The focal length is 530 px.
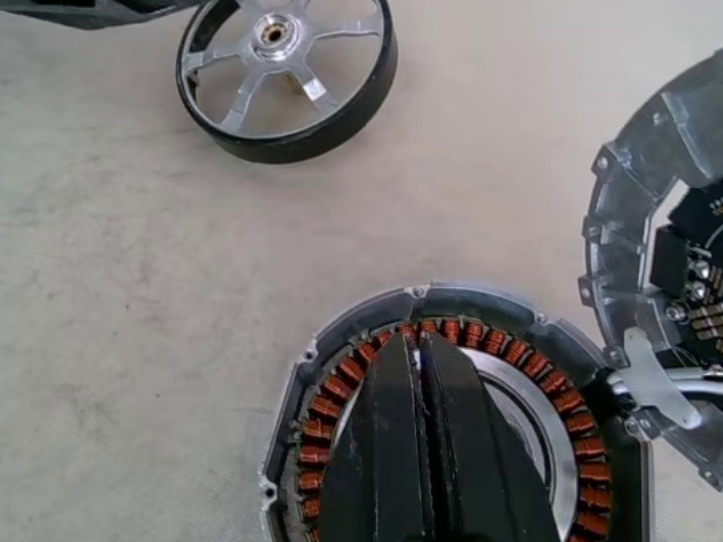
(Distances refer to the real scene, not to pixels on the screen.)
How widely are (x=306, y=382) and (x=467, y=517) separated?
6.7 cm

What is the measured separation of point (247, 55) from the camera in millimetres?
174

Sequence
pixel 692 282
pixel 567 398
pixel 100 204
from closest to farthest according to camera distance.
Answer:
pixel 692 282, pixel 567 398, pixel 100 204

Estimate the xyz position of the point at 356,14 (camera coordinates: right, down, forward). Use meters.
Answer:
(-0.002, -0.102, 0.211)

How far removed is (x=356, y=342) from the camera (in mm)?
129

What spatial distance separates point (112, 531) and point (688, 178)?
5.53 inches

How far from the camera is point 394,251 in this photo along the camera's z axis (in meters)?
0.159

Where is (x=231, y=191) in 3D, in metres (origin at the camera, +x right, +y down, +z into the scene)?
(-0.042, -0.026, 0.170)

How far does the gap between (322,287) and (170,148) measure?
75 mm

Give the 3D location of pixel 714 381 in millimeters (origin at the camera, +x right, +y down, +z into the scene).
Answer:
(65, 20, 98)

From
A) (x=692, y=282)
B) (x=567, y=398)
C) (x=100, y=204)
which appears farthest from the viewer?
(x=100, y=204)

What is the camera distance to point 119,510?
0.124 metres

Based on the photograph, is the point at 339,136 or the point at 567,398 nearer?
the point at 567,398

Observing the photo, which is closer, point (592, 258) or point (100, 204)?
point (592, 258)

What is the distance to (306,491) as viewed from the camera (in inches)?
4.41

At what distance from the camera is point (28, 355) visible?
14.2 centimetres

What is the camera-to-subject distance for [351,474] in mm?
67

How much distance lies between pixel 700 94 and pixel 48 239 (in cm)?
16.8

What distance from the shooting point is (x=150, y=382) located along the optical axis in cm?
13.9

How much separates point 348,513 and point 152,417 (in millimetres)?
89

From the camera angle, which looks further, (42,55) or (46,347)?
(42,55)

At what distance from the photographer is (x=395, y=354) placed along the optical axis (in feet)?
0.284

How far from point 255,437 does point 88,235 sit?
0.083 m
